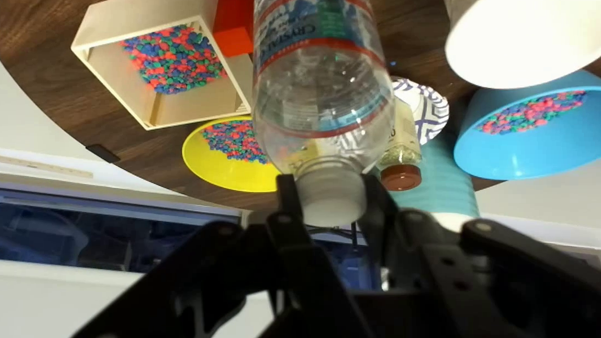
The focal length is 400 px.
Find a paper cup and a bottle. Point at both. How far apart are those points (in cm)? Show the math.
Paper cup: pixel (525, 4), depth ≈ 20.7 cm
Bottle: pixel (323, 91), depth ≈ 16.2 cm
Difference across the image ≈ 12.3 cm
Depth difference = 20.7 - 16.2 = 4.5 cm
Total distance = √(difference across the image² + depth difference²) = √(12.3² + 4.5²) = 13.1 cm
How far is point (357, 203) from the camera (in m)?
0.149
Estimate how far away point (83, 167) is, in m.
1.042
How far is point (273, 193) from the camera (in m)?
0.730
